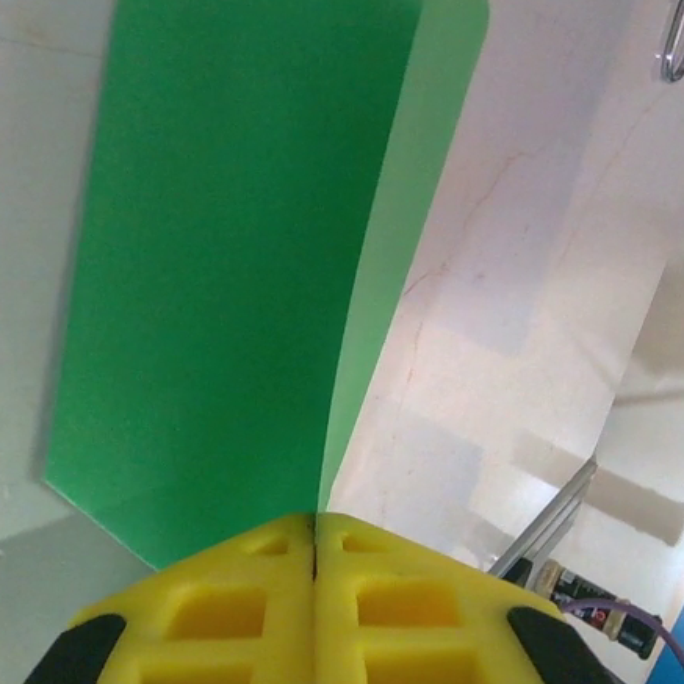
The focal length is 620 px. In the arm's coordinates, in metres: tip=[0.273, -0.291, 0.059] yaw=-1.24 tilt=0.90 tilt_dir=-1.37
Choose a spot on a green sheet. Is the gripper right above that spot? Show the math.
Green sheet: pixel (259, 55)
Where the gripper would land: (176, 454)
Error right in the image ≈ 0.028 m
Error up in the image ≈ 0.063 m
Image right, in the arm's axes = (cos(yaw), sin(yaw)) = (cos(-1.24), sin(-1.24)) = (0.325, -0.946)
Image up, in the arm's axes = (-sin(yaw), cos(yaw)) = (0.946, 0.325)
Move = error right * image right + error up * image up = 0.028 * (0.325, -0.946) + 0.063 * (0.946, 0.325) = (0.069, -0.006) m
Goal = tip + move = (0.273, -0.291) + (0.069, -0.006) = (0.342, -0.297) m
Distance to move = sqrt(0.069^2 + (-0.006)^2) = 0.069 m
Lined up (within 0.02 m)? 0.069 >= 0.02, so no
